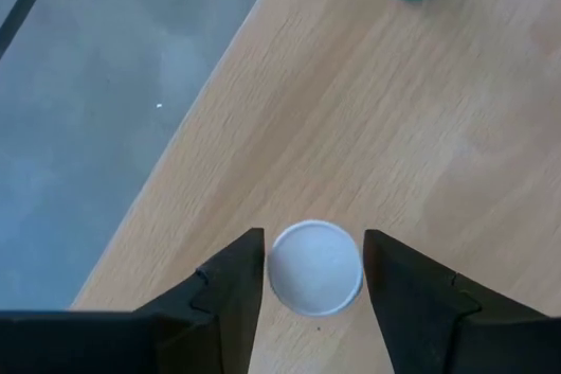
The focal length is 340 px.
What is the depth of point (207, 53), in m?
1.14
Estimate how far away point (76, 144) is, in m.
1.16
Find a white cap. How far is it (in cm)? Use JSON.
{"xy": [313, 256], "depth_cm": 9.6}
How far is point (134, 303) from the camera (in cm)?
16.1
